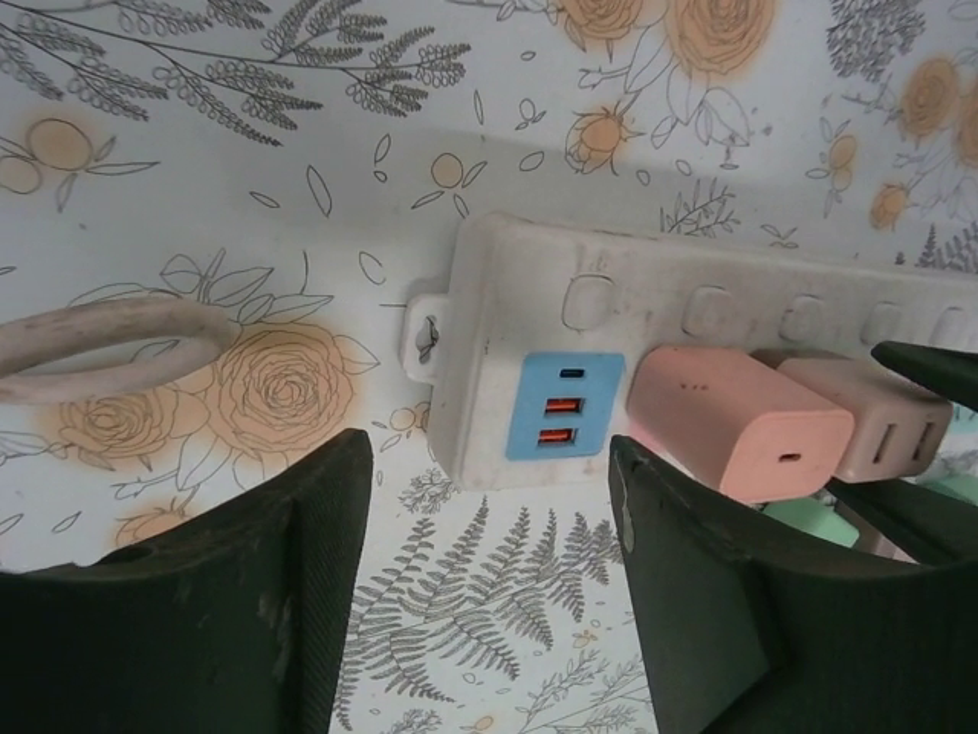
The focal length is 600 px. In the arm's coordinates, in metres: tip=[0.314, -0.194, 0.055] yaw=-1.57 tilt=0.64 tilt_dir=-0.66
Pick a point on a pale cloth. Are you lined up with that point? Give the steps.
Pale cloth: at (199, 199)
Where the gripper would land if it went straight down: (461, 414)
Error right in the picture ~ -0.057 m
Error up in the picture ~ 0.058 m
Picture right, in the arm's axes = (cos(yaw), sin(yaw)) = (cos(-1.57), sin(-1.57)) = (0.001, -1.000)
Picture up, in the arm's axes = (-sin(yaw), cos(yaw)) = (1.000, 0.001)
Move = error right * picture right + error up * picture up = -0.057 * (0.001, -1.000) + 0.058 * (1.000, 0.001) = (0.058, 0.057) m
Target = tip + move = (0.314, -0.194) + (0.058, 0.057) = (0.372, -0.137) m
Length of the move = sqrt(0.058**2 + 0.057**2) = 0.081 m
Lined up (within 0.02 m)? 0.081 >= 0.02, so no
